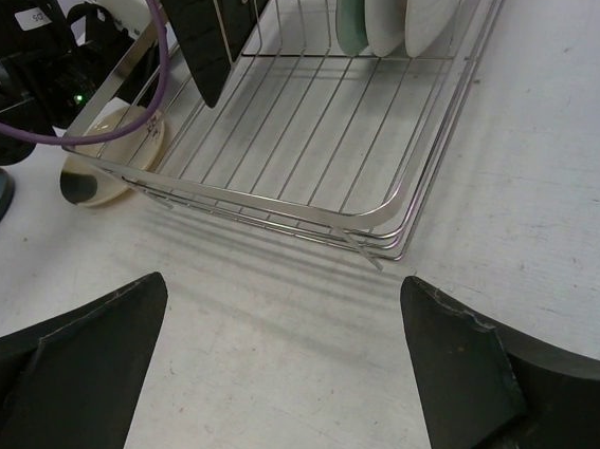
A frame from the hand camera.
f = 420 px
the point at x=219, y=8 rearward offset from the point at x=496, y=340 - 29.0 centimeters.
the point at x=292, y=7 rearward offset from the point at x=349, y=198 - 18.6 centimeters.
the point at x=6, y=249 rearward offset from the point at x=327, y=242 - 19.0 centimeters.
